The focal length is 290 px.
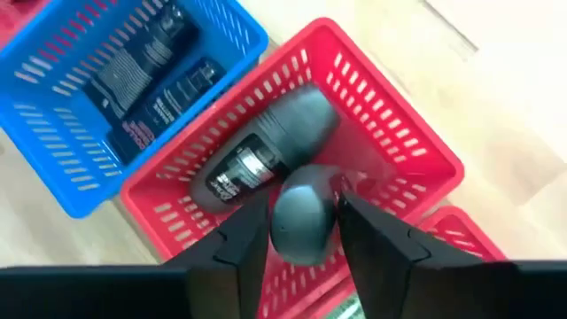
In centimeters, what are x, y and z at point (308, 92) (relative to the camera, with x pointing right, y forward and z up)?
(1.6, 17.0, 3.9)

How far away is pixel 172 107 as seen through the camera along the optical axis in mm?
196

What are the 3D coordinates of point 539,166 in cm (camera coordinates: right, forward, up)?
(17.2, 19.1, -0.5)

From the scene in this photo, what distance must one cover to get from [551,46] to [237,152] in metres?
0.224

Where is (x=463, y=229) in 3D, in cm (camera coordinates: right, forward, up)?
(9.2, 14.4, -3.5)

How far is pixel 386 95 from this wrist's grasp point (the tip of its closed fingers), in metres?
0.081

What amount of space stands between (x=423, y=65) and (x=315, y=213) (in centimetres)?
16.6

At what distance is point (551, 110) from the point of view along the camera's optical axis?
192 mm

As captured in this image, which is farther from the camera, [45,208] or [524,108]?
[45,208]

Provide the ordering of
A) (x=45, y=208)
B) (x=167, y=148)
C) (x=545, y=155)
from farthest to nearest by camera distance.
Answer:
(x=45, y=208), (x=545, y=155), (x=167, y=148)

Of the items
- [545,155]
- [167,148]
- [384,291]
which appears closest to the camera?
[384,291]

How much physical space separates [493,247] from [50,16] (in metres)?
0.280

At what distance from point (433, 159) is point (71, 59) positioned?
0.805 ft

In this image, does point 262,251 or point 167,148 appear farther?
point 167,148

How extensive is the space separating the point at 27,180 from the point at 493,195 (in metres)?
0.353

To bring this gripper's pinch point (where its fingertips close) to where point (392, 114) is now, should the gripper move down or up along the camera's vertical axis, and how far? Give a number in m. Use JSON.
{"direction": "up", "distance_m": 0.043}

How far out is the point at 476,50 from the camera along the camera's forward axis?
20.0cm

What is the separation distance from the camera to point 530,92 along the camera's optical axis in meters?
0.194

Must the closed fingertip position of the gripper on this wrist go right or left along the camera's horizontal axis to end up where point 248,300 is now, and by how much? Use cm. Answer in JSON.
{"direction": "left", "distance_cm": 1.9}

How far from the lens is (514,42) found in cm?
19.7

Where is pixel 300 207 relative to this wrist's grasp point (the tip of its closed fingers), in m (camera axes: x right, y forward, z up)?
(-0.005, -0.016, 0.003)

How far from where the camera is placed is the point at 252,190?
7.12 inches

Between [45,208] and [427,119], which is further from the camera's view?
[45,208]

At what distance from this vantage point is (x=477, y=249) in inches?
5.79

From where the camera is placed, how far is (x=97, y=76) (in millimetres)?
217

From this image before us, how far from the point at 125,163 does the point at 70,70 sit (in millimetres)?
77

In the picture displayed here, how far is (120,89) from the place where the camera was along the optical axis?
0.213 meters
